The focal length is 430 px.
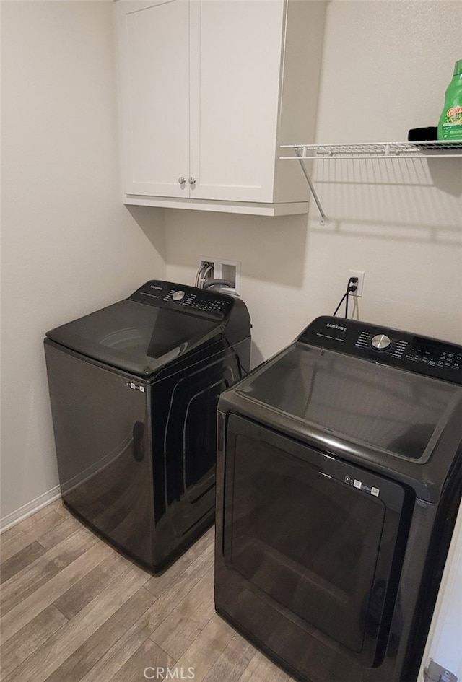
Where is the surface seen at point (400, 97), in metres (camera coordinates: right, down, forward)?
(0.58, -0.83, 1.47)

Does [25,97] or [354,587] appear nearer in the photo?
[354,587]

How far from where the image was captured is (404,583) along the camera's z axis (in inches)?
39.8

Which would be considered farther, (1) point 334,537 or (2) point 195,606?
(2) point 195,606

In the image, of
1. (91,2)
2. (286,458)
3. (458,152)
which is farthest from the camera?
(91,2)

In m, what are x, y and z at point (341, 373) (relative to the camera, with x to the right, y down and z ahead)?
(0.36, 0.11, 1.40)

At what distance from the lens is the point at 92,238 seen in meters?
1.92

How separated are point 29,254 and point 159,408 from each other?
820 millimetres

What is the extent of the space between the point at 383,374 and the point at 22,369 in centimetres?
141

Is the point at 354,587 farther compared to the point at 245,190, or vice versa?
the point at 245,190

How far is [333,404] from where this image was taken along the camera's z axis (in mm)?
1222

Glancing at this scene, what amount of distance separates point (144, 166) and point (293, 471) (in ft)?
4.65

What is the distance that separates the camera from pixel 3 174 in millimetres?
1550

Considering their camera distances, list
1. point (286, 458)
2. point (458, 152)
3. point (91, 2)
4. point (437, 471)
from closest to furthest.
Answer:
point (437, 471) → point (286, 458) → point (458, 152) → point (91, 2)

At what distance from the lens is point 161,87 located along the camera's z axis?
5.57 feet

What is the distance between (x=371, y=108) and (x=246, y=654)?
1.93 metres

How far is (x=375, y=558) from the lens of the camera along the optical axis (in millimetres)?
1040

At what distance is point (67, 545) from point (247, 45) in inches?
80.4

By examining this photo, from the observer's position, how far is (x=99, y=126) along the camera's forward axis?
1829 mm

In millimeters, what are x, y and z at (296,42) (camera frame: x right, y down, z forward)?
(216, -990, 1429)

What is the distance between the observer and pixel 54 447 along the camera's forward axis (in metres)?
2.00

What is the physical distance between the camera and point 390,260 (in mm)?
1612

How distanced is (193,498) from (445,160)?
61.5 inches
